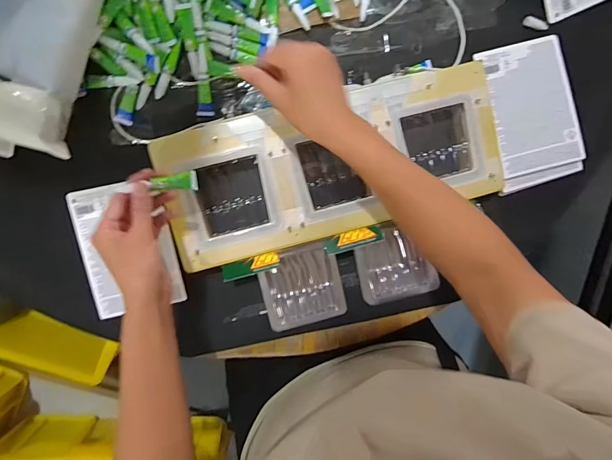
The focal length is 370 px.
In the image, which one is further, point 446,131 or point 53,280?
point 53,280

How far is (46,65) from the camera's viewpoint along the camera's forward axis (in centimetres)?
38.2

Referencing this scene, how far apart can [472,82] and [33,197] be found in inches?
23.16

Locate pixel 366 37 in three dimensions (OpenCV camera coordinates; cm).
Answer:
(8.0, -25.4, 49.6)

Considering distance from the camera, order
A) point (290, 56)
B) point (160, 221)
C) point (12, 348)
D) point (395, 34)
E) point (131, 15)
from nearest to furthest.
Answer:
point (290, 56), point (160, 221), point (131, 15), point (395, 34), point (12, 348)

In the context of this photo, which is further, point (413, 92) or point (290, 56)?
point (413, 92)

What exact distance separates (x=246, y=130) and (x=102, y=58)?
0.635 feet

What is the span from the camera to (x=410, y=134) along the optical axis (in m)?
0.480

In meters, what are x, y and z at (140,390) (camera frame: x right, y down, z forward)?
(-0.157, 0.152, 0.353)

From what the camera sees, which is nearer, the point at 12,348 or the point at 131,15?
the point at 131,15

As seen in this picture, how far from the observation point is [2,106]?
0.398 meters

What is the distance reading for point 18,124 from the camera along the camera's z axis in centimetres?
42.0

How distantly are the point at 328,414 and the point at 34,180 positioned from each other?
1.515 ft

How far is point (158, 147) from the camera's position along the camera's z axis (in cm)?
45.0

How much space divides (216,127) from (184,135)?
0.136 feet

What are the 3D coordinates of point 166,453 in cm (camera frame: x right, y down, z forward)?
(-13.2, 21.2, 35.3)

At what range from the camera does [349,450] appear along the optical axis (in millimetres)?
294

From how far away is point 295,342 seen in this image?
1.789 feet

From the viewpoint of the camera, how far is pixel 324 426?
34.5cm

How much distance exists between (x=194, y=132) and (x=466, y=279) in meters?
0.351

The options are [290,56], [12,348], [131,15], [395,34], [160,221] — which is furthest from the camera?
[12,348]

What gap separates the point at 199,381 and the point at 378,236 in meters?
0.563

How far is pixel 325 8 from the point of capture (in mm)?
469
